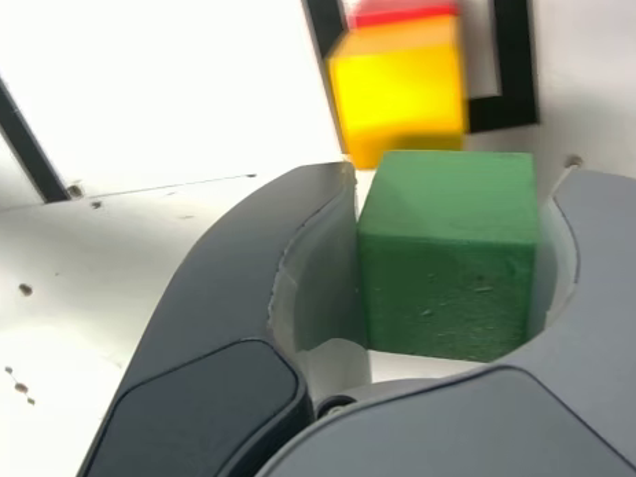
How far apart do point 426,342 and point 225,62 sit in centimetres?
18.7

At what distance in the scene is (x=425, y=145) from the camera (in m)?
0.174

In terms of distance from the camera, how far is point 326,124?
266 mm

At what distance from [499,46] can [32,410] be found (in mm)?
462

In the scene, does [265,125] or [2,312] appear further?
[2,312]

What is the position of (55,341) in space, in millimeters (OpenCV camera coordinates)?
(-192, 75, 410)

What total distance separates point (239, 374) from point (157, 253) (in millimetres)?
281

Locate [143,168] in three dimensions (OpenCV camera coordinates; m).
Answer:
(-0.097, -0.039, 0.304)

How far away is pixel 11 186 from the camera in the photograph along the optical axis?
332mm

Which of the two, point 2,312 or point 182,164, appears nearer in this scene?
point 182,164

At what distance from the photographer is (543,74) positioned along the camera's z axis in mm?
230

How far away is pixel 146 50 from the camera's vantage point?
264 mm

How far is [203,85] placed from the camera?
268 millimetres

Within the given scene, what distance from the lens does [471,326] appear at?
11.6 cm

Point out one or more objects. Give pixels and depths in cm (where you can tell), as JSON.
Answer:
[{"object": "green cube", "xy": [448, 250]}, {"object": "red cube", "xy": [405, 7], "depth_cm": 19.5}, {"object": "yellow cube", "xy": [397, 101], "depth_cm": 16.7}]

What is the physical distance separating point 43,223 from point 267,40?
19.4cm

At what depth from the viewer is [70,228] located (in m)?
0.342

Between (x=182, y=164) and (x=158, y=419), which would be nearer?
(x=158, y=419)
